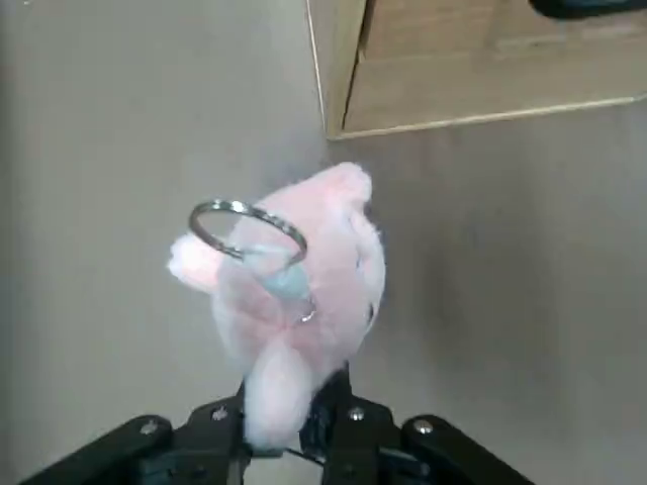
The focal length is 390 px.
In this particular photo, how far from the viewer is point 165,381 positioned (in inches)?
15.51

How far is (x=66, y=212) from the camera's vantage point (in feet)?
1.305

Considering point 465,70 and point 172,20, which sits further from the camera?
point 172,20

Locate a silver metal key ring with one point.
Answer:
(248, 229)

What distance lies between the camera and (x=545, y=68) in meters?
0.307

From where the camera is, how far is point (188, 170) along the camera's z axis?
15.86 inches

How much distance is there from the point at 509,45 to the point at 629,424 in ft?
1.319

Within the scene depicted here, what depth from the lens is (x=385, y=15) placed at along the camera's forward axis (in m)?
0.209

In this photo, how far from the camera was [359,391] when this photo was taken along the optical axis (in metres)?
0.400

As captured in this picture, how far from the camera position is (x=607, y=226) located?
41.3cm

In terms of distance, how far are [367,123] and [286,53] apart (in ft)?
0.396

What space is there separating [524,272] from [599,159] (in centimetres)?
14.9

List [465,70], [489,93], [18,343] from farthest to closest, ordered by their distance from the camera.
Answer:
[18,343], [489,93], [465,70]

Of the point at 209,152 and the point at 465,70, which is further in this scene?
the point at 209,152

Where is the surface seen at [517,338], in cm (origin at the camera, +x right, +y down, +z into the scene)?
(19.9, 9.6, 40.6)

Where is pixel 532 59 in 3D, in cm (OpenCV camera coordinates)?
(15.2, -13.9, 28.7)

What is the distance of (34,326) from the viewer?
39.2 centimetres

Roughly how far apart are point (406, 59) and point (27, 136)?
0.388 metres
